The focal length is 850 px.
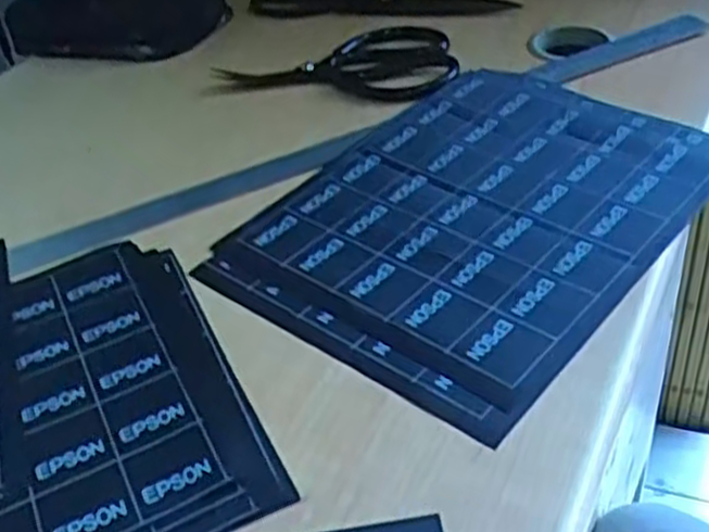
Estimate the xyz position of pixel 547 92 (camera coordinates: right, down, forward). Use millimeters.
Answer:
(140, -125, 610)

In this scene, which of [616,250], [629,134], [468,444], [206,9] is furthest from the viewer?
[206,9]

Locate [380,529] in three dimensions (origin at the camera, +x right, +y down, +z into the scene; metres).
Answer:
(0.011, 0.109, 0.355)

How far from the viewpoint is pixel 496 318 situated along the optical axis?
0.44 m

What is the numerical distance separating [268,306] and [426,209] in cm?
11.6

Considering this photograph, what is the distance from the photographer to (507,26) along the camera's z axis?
711 mm

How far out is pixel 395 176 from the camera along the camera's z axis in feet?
1.82

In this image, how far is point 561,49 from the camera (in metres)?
0.66

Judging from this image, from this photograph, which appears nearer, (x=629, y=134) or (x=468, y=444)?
(x=468, y=444)

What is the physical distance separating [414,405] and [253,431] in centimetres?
7.7

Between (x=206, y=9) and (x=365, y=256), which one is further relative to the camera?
(x=206, y=9)

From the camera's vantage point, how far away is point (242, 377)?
1.420 ft

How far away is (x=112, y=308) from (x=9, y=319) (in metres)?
0.06

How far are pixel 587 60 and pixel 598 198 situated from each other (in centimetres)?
17.2

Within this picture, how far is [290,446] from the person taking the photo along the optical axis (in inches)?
15.56

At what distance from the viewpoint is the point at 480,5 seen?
708 mm

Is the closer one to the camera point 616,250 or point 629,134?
point 616,250

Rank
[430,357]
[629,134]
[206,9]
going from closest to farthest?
[430,357], [629,134], [206,9]

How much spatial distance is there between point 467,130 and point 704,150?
152 mm

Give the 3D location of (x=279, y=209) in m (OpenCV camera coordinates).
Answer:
(-0.048, -0.037, 0.544)

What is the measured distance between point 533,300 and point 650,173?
138mm

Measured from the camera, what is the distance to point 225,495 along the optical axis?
0.38 metres

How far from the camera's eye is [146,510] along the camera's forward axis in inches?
14.78
